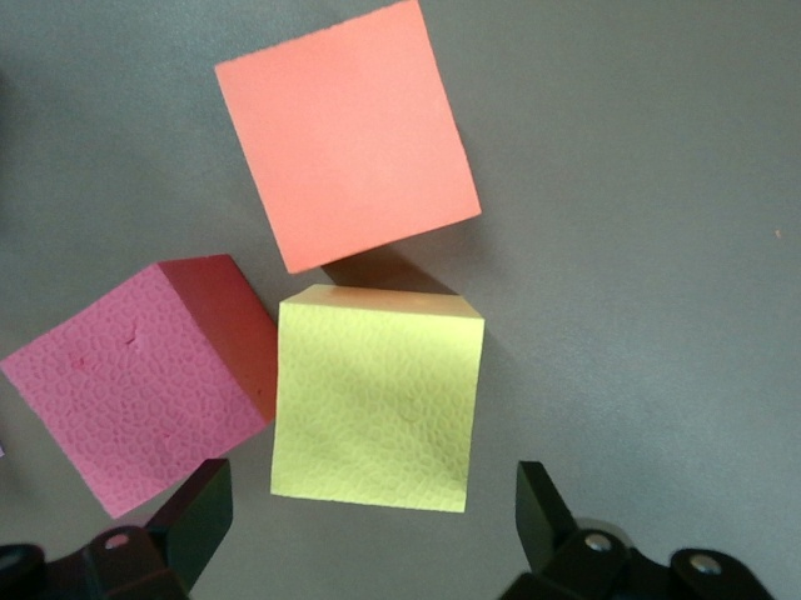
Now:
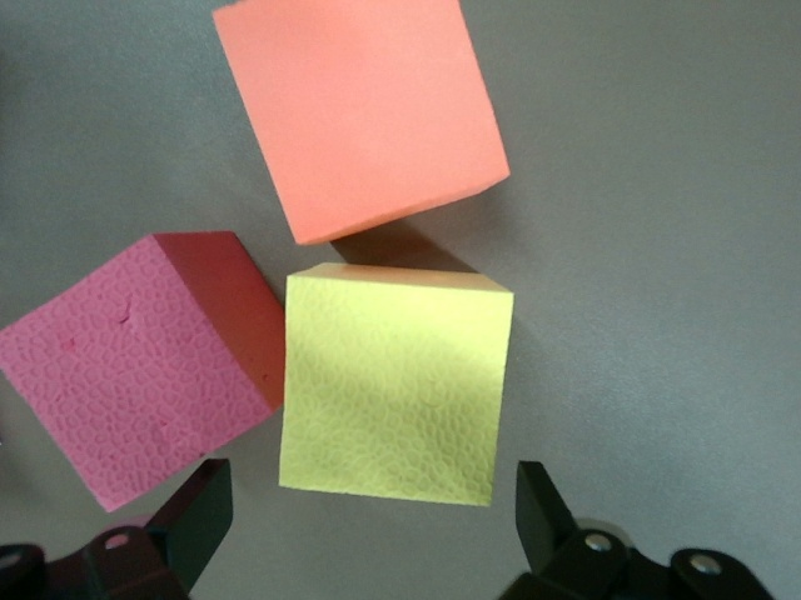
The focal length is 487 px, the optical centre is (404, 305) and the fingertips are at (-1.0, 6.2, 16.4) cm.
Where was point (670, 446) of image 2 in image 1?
[637, 456]
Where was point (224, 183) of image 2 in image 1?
[221, 209]
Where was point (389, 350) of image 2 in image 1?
[372, 370]
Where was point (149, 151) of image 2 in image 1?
[151, 179]
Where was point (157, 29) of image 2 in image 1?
[160, 67]
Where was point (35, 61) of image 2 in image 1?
[45, 95]
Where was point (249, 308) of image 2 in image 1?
[245, 327]
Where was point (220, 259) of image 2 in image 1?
[218, 282]
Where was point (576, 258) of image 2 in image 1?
[548, 281]
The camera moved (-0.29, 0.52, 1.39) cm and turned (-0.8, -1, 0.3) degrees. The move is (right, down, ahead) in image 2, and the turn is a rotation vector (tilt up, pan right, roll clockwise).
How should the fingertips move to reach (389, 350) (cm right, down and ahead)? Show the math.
In image 1: (372, 370)
Lens distortion: small
With the camera's turn undone = (372, 370) rotated by (0.8, 1, -0.3) degrees = (381, 363)
Parallax in y = 363 - 350 = 13 px
Pixels from centre = 363 - 305 = 58 px
Depth = (focal length × move down - pixels from centre × move ahead) / parallax = (487 × 0.52 - 58 × 1.39) / 13 = (253.24 - 80.62) / 13 = 172.62 / 13 = 13.3 cm
Right of the camera = (x - centre x) × depth / focal length = (389 - 404) × 13.3 / 487 = -0.4 cm
Down from the camera = (y - centre y) × depth / focal length = (350 - 305) × 13.3 / 487 = 1.2 cm
From the fingertips = (right, down, depth) - fingertips = (-0.4, 1.2, 13.3) - (-1.0, 6.2, 16.4) = (0.6, -5.0, -3.1) cm
Between the fingers? no
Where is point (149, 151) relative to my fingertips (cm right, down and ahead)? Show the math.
In image 1: (151, 179)
Lens distortion: small
With the camera's turn undone = (151, 179) rotated by (0.8, 1, -0.3) degrees = (160, 174)
Parallax in y = 174 - 151 = 23 px
Pixels from centre = 174 - 305 = -131 px
Depth = (focal length × move down - pixels from centre × move ahead) / parallax = (487 × 0.52 - (-131) × 1.39) / 23 = (253.24 - (-182.09)) / 23 = 435.33 / 23 = 18.9 cm
Right of the camera = (x - centre x) × depth / focal length = (149 - 404) × 18.9 / 487 = -9.9 cm
Down from the camera = (y - centre y) × depth / focal length = (151 - 305) × 18.9 / 487 = -6.0 cm
From the fingertips = (right, down, depth) - fingertips = (-9.9, -6.0, 18.9) - (-1.0, 6.2, 16.4) = (-8.9, -12.2, 2.5) cm
Between the fingers? no
